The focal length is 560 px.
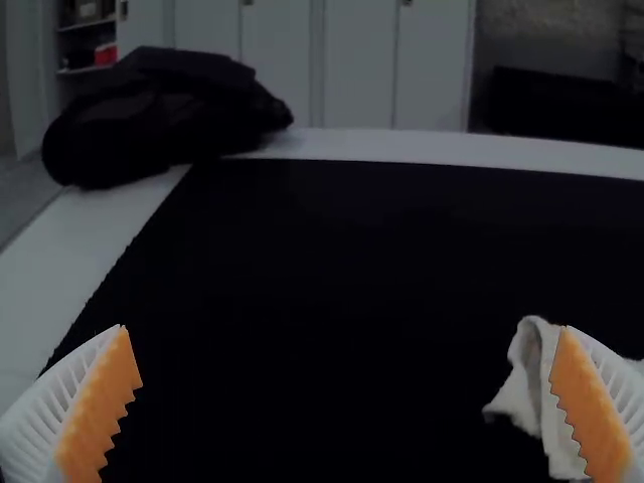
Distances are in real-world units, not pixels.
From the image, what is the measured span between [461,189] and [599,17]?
3.760 metres

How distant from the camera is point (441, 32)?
126.95 inches

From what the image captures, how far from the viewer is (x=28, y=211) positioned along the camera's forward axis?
8.811ft

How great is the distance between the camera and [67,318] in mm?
483

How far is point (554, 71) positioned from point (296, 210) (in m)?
3.796

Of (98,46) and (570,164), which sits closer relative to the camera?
(570,164)

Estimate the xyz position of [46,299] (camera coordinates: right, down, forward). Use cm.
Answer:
(-32.7, 5.1, 50.9)

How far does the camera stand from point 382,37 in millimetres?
3262

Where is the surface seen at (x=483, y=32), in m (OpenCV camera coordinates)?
(0.978, -1.617, 3.709)

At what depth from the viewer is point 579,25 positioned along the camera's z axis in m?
3.615

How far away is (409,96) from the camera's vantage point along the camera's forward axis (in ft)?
11.324

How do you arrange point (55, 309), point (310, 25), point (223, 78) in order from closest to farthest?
1. point (55, 309)
2. point (223, 78)
3. point (310, 25)

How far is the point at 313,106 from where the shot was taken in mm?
3510

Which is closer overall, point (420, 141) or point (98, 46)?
point (420, 141)

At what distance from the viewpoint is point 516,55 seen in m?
3.782

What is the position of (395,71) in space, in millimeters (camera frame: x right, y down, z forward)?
(285, -1144, 3375)

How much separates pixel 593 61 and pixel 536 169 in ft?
11.627

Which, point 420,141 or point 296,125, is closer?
point 420,141

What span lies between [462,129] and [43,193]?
2.748 m

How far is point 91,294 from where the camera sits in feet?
1.724

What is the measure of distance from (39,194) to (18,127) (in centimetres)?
83.9

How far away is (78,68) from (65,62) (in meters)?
0.211

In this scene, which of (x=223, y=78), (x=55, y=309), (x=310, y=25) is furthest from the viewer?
(x=310, y=25)
